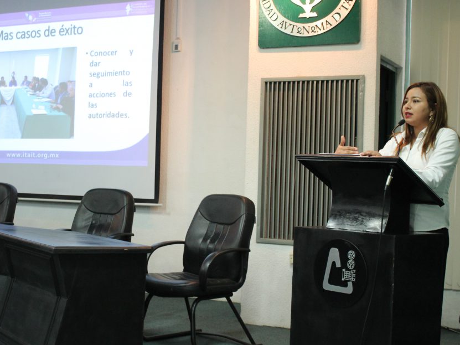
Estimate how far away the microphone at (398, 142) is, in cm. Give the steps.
Edges: (399, 120), (396, 155)
True size across the line of sight ≈ 15.4 cm
Size in the image = √((399 - 396)² + (155 - 120)²) = 35 px
Focal length ≈ 610 px
Distance from the camera = focal length · true size / size in the image = 610 · 15.4 / 35 = 268.4 cm
